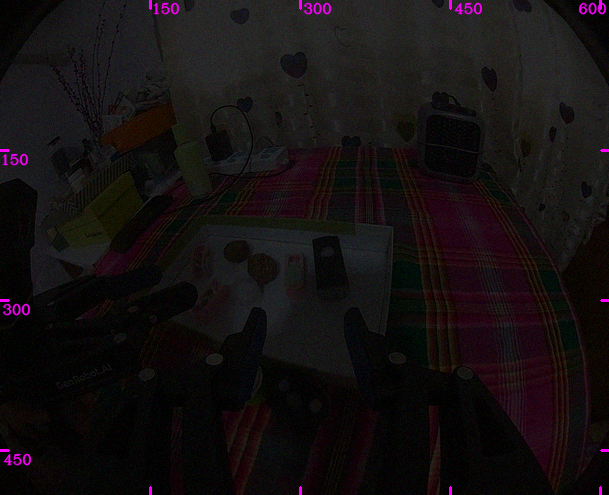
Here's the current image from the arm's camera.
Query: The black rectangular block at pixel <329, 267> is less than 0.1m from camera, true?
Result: no
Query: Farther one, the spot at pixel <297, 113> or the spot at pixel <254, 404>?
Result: The spot at pixel <297, 113>.
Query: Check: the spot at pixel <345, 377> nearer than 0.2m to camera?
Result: yes
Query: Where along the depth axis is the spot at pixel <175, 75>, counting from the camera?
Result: I'd estimate 0.412m.
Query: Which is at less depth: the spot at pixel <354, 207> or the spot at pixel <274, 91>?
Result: I'd say the spot at pixel <354, 207>.
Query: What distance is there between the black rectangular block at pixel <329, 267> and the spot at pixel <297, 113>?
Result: Roughly 0.447m in a straight line.
